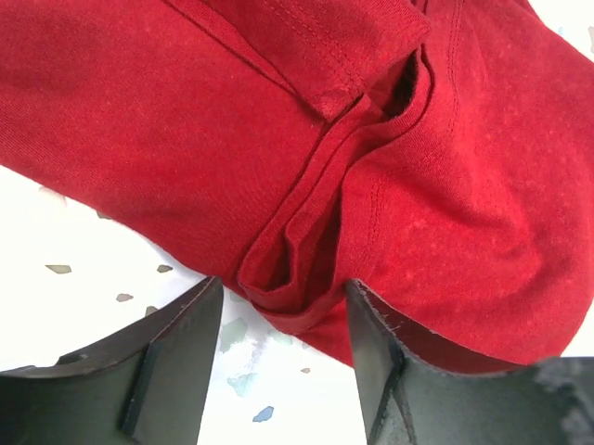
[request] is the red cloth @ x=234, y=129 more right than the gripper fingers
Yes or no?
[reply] No
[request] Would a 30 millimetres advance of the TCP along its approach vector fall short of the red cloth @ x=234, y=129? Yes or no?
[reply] Yes
